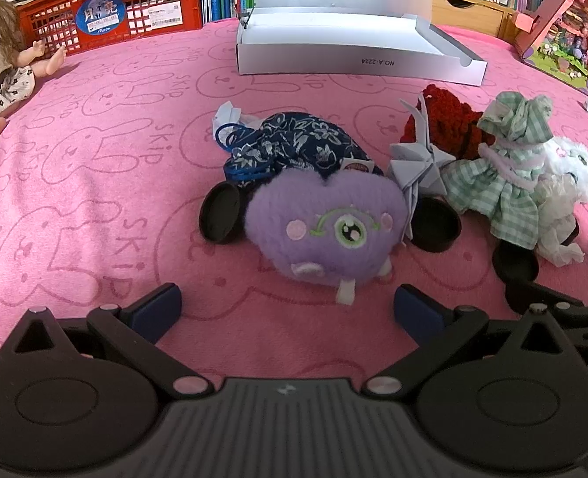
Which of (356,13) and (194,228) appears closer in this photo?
(194,228)

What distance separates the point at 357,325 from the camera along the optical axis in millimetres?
149

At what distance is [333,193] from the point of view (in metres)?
0.15

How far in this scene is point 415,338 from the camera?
12.3cm

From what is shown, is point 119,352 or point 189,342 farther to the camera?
point 189,342

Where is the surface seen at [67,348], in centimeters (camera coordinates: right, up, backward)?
(-5.7, -2.9, -6.6)

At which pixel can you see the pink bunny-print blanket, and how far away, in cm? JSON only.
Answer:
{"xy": [69, 181], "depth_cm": 20.6}

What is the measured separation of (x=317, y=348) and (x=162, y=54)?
42.6 cm

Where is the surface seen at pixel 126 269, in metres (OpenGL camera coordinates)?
(-0.091, -0.018, -0.163)

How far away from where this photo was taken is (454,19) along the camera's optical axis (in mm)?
486

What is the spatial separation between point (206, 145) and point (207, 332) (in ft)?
0.48

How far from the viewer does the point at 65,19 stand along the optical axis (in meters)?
0.39

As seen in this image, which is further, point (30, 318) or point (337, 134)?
point (337, 134)

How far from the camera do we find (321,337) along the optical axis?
14.5 centimetres

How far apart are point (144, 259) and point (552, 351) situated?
0.18 metres

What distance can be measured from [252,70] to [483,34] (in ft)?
1.75

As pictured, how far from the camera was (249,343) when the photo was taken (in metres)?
0.14

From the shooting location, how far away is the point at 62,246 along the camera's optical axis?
0.17 meters
